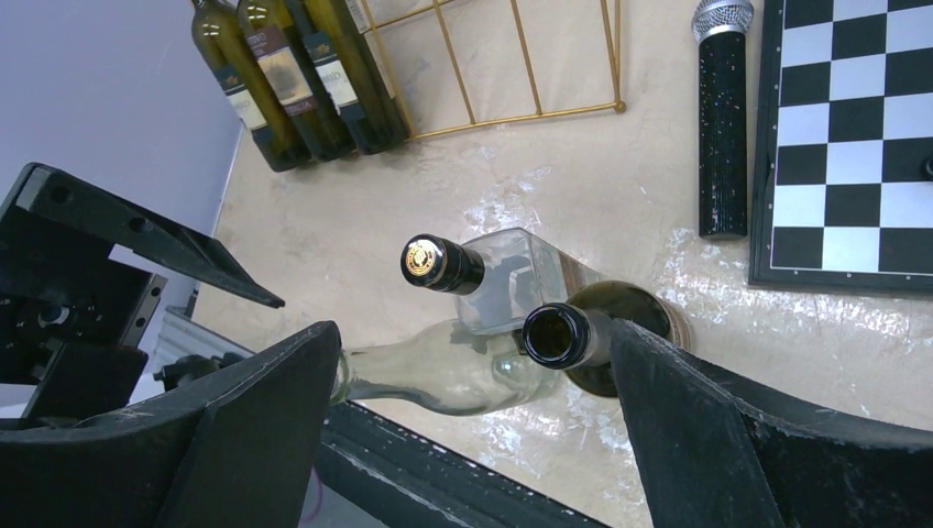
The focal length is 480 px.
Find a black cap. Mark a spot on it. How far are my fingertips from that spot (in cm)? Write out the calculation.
Where the fingertips would meet: at (469, 355), depth: about 14.8 cm
Black cap: at (441, 266), depth: about 25.1 cm
Ahead = object depth - fingertip depth = 25.1 - 14.8 = 10.3 cm
Right of the fingertips: about -1.6 cm
Down from the fingertips: about -2.8 cm
Straight-line distance = sqrt(ahead^2 + right^2 + down^2) = sqrt(10.3^2 + (-1.6)^2 + (-2.8)^2) = 10.8 cm
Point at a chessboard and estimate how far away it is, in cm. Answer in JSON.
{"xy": [844, 160], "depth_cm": 38.5}
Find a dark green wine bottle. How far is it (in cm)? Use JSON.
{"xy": [218, 37], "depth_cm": 58.7}
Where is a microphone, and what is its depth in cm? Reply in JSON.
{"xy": [727, 37], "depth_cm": 42.4}
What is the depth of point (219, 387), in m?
0.090
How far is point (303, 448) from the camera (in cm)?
11.8
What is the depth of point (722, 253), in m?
0.437
